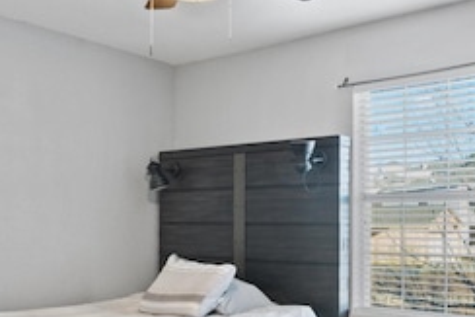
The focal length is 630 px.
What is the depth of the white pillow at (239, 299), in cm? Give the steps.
Opposite edges: (213, 312), (270, 299)
True span ≈ 37.2 cm
Span in the image = √((270 − 213)² + (312 − 299)²) = 58 px
Depth = focal length × true span ÷ span in the image = 630 × 37.2 ÷ 58 = 404.1 cm
